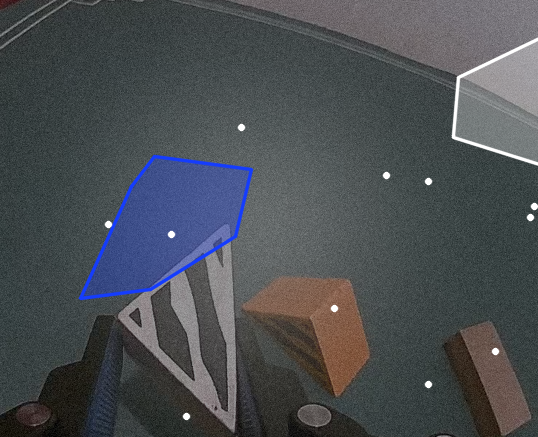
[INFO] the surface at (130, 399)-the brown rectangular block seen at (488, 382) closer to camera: surface at (130, 399)
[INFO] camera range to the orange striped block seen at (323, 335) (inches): 6.8
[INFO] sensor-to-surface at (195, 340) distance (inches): 4.0
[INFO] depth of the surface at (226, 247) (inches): 4.7
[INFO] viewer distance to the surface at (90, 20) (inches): 14.2
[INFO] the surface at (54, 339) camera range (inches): 6.2
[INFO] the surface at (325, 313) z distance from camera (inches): 6.8
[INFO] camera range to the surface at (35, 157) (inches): 8.8
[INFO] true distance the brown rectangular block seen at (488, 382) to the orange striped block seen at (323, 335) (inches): 3.7
